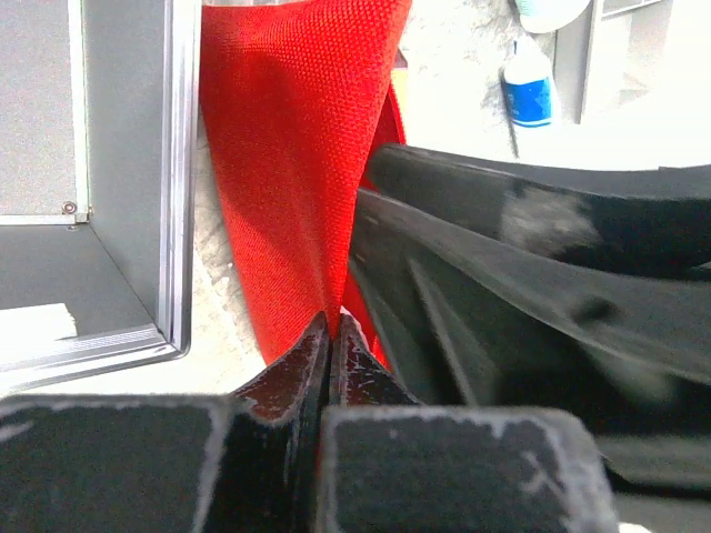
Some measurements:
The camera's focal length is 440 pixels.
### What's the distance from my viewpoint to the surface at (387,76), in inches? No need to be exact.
Roughly 4 in.

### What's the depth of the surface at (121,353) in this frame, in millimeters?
Roughly 97 mm.

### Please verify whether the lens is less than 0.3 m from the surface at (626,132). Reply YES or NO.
NO.

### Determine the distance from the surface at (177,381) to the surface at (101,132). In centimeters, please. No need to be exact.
Roughly 14 cm.

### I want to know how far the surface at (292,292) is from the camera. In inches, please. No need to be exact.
Roughly 7 in.

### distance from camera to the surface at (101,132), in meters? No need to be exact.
Roughly 0.16 m.

